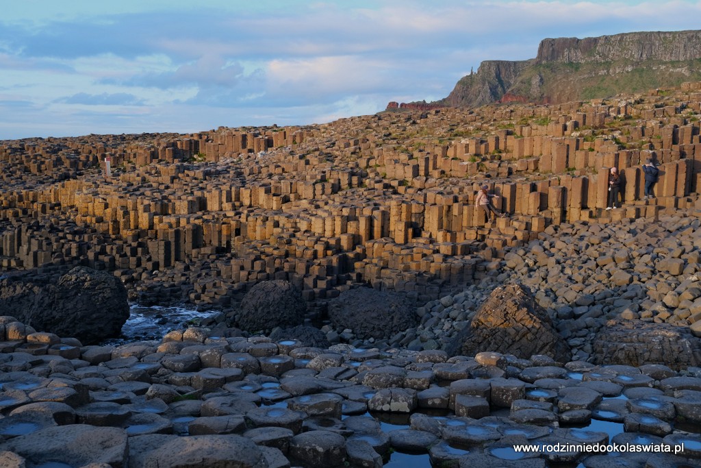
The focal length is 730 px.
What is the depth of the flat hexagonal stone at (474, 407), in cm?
726.2
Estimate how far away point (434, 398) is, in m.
7.58
